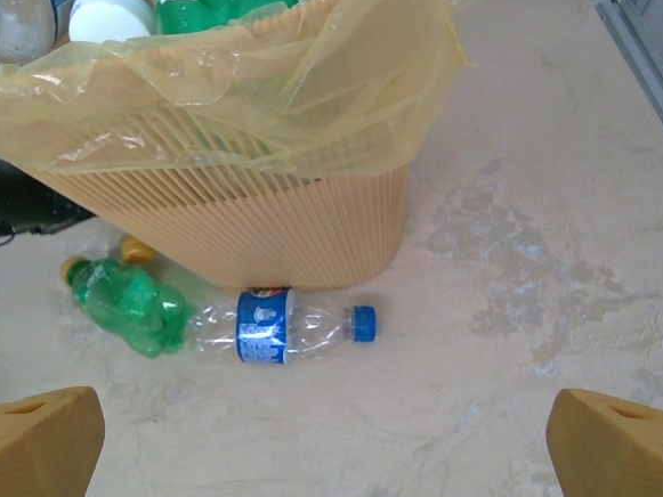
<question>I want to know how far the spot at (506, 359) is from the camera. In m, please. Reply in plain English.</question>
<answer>The spot at (506, 359) is at a depth of 0.365 m.</answer>
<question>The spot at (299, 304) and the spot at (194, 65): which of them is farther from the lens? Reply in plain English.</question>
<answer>Of the spot at (299, 304) and the spot at (194, 65), the more distant from the viewpoint is the spot at (299, 304).</answer>
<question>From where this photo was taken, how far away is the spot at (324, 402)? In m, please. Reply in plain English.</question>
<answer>The spot at (324, 402) appears at a camera distance of 0.375 m.</answer>
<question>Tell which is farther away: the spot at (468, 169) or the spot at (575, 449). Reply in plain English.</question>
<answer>In terms of distance to the camera, between the spot at (468, 169) and the spot at (575, 449) the larger belongs to the spot at (468, 169).</answer>
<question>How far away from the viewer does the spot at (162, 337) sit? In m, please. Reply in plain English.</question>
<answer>The spot at (162, 337) has a depth from the camera of 0.371 m.</answer>
